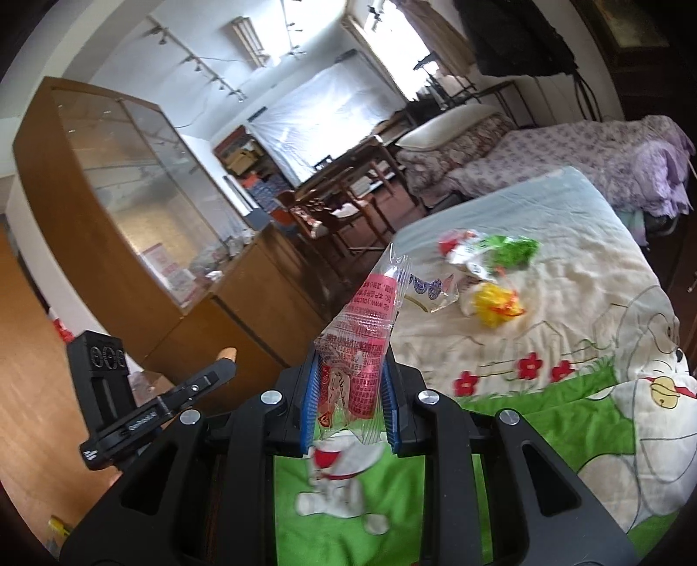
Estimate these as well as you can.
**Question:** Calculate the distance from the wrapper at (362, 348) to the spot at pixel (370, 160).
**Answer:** Looks like 2.32 metres.

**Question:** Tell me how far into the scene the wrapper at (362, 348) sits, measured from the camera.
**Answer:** Depth: 0.09 metres.

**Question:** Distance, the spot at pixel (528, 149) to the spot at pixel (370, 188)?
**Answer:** About 2.63 metres apart.

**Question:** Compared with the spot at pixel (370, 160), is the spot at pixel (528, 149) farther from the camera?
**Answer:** no

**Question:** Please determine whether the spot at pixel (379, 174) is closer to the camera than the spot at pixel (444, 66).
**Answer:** no

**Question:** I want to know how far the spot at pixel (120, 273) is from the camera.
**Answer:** 0.66 metres from the camera.

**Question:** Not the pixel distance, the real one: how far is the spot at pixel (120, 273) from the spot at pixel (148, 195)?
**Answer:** They're about 0.40 metres apart.

